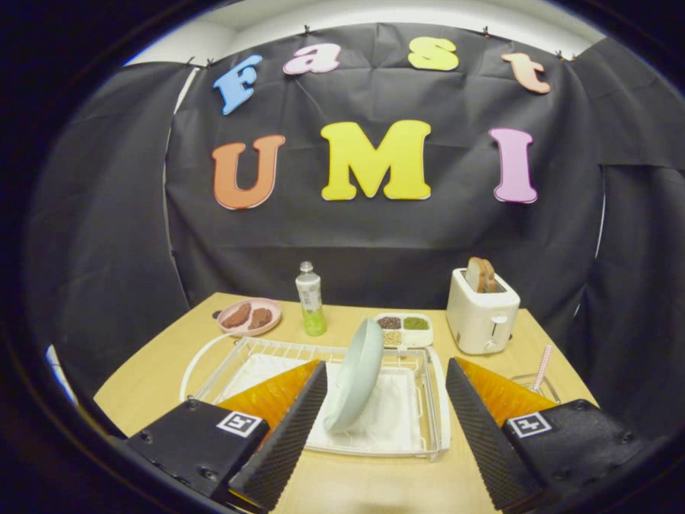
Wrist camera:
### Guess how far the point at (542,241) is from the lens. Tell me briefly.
The point at (542,241) is at a depth of 66.8 centimeters.

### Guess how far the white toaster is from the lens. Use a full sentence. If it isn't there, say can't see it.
The range from the camera to the white toaster is 44.3 centimeters.

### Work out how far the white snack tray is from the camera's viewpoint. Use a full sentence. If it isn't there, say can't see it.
The scene depth at the white snack tray is 60.9 centimeters.

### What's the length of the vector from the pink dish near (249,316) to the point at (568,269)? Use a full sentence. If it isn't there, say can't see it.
The distance separating the pink dish near (249,316) and the point at (568,269) is roughly 118.3 centimeters.

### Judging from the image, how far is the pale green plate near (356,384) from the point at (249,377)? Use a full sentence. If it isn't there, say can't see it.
The actual distance between the pale green plate near (356,384) and the point at (249,377) is close to 32.6 centimeters.

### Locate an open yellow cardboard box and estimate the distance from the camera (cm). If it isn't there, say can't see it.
can't see it

